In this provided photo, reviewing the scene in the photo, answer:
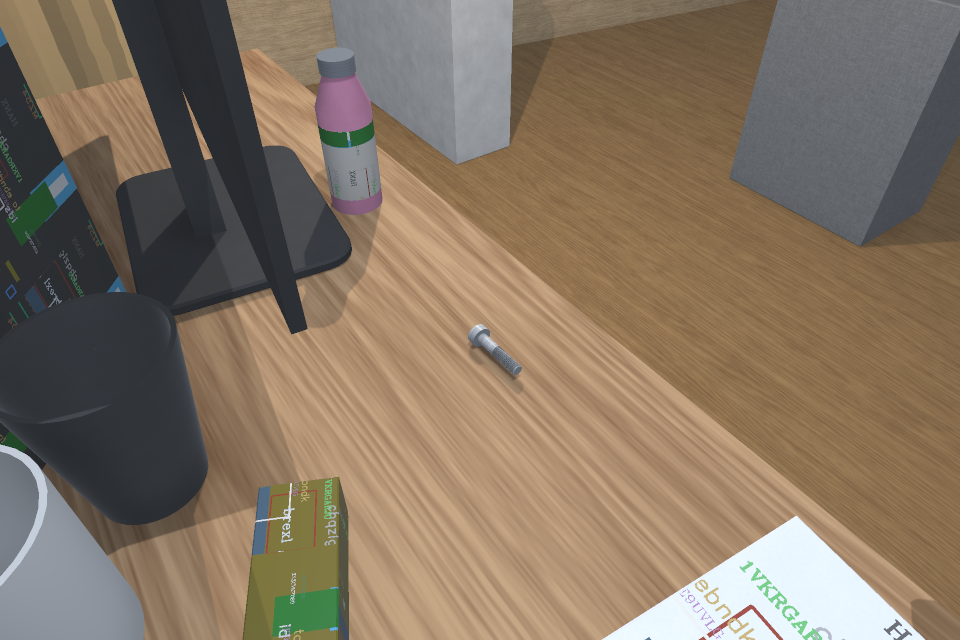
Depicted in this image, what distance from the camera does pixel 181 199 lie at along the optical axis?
0.614 metres

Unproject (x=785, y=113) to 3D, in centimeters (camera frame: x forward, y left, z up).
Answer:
(200.7, -91.4, 61.8)

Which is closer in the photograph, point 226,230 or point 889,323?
point 226,230

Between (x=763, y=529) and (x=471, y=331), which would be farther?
(x=471, y=331)

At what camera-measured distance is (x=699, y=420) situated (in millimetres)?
432

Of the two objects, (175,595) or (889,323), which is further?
(889,323)

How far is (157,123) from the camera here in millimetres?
498

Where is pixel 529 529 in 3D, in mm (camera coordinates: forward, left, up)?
(376, -28, -117)

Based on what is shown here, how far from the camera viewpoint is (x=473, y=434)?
42.5cm

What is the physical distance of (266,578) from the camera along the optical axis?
318 mm

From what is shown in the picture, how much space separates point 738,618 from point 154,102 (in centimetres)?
50.3

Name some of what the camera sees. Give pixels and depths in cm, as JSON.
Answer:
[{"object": "cup", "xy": [121, 437], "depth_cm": 32.2}, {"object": "bottle", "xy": [347, 134], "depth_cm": 55.8}]

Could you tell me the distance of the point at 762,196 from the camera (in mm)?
2191

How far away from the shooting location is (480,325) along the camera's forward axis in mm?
479

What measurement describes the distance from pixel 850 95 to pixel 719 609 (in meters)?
2.047

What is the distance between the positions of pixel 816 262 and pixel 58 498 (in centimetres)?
202.2

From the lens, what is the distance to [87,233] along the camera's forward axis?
44.4cm

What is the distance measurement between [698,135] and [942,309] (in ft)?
3.495
